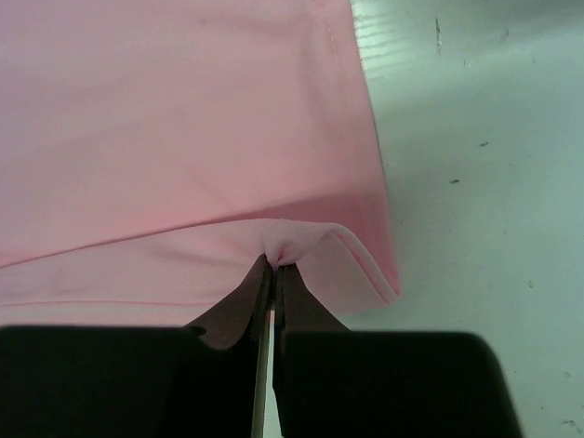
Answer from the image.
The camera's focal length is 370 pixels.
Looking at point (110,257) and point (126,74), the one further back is point (110,257).
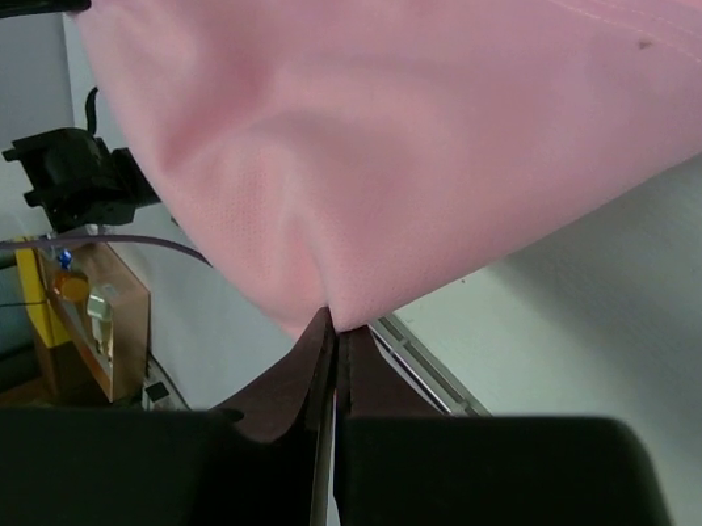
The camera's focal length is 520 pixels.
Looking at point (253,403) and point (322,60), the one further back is point (322,60).
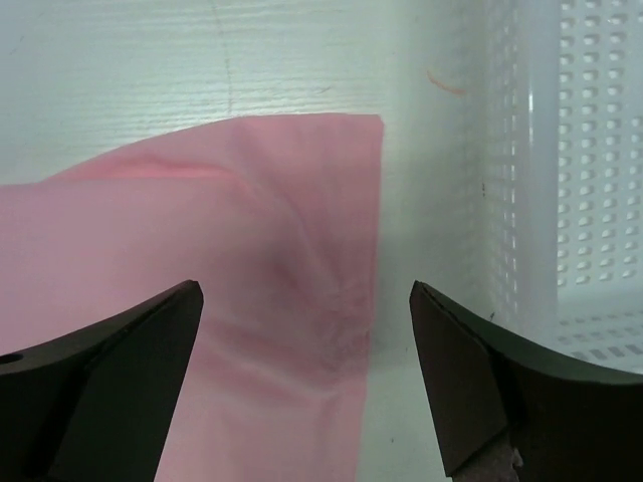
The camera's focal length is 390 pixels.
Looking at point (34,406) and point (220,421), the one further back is point (220,421).
